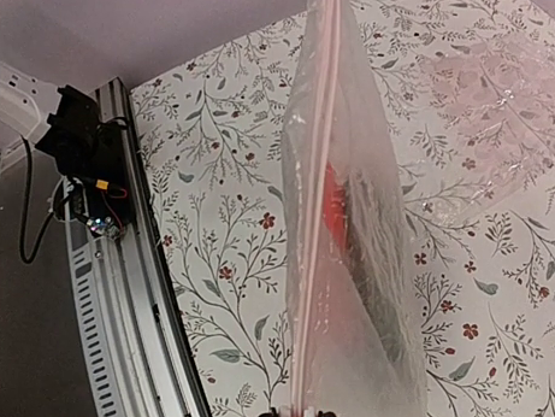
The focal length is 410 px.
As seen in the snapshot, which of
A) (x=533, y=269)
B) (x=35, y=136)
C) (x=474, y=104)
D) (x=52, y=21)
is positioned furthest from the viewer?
(x=52, y=21)

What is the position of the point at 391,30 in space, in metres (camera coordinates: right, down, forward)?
(0.177, -0.279, 0.586)

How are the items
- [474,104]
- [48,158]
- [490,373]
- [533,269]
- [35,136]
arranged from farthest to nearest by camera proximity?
[48,158]
[474,104]
[35,136]
[533,269]
[490,373]

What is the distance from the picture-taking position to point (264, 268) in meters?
0.450

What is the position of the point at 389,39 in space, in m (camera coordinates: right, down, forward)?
(0.169, -0.260, 0.578)

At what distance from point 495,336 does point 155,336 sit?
14.40 inches

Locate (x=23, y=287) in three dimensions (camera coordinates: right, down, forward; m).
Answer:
(-0.376, 0.113, 0.520)

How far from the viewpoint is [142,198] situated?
536 millimetres

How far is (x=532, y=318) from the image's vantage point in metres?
0.352

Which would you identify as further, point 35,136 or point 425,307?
point 35,136

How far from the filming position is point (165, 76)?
65.4 cm

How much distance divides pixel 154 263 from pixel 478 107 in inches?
18.09

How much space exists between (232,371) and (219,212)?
19.1cm

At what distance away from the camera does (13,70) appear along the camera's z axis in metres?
0.395

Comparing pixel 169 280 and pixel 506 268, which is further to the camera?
pixel 169 280

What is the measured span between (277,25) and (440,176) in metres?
0.384

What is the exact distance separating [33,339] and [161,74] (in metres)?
0.505

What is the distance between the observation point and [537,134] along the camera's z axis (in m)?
0.446

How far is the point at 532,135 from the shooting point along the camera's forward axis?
44.7 cm

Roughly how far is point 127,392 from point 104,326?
0.090m

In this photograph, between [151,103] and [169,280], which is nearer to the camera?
[169,280]

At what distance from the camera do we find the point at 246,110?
569mm

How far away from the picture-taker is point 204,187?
1.713 feet
